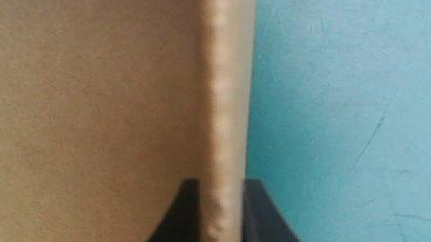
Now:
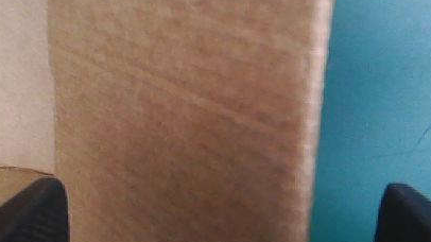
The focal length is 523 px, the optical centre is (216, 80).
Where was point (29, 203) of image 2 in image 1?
on the gripper
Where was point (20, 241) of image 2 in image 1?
on the gripper
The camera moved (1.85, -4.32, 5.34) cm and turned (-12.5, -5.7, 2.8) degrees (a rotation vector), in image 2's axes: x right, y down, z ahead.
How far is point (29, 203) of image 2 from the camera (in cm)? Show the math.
In image 1: it moves with the camera, so can't triangulate
Depth by eye ≈ 10.3 cm
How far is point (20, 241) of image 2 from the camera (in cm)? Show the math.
In image 1: it moves with the camera, so can't triangulate
Depth by eye ≈ 9.6 cm
